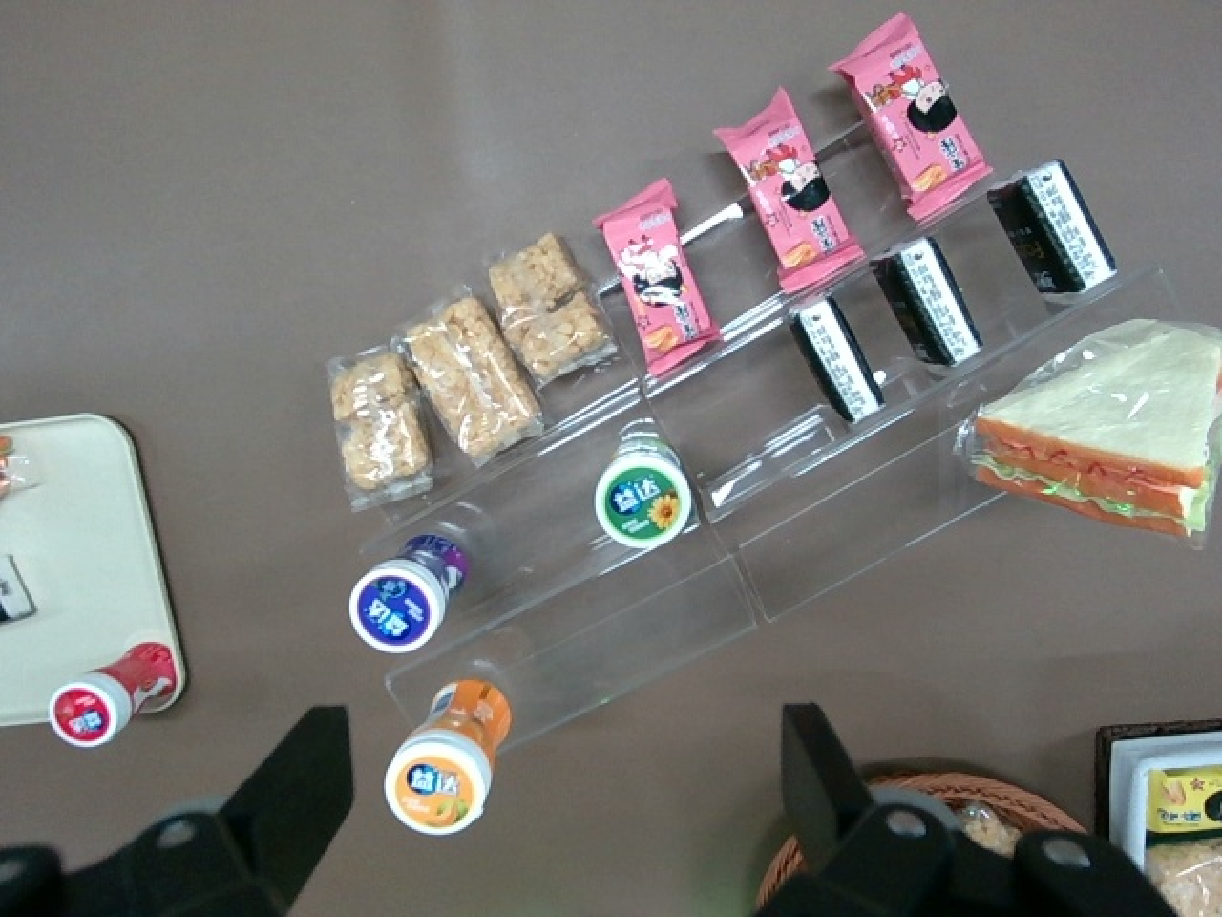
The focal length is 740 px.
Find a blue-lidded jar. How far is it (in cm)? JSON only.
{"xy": [396, 602], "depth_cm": 44.2}
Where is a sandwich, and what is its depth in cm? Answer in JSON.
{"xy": [1104, 438], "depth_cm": 34.8}
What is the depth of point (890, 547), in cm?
59.0
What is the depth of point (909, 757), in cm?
61.7
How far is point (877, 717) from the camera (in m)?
0.61
